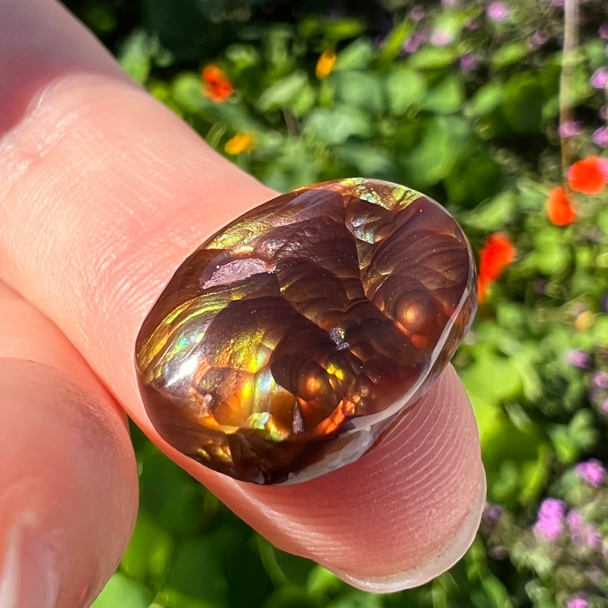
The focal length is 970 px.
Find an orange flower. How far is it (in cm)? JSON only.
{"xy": [494, 260], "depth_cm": 54.6}
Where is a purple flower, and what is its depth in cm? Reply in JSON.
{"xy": [550, 519], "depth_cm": 50.5}
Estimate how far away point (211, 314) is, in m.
0.342
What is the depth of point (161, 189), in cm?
42.0
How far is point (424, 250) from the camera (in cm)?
35.4
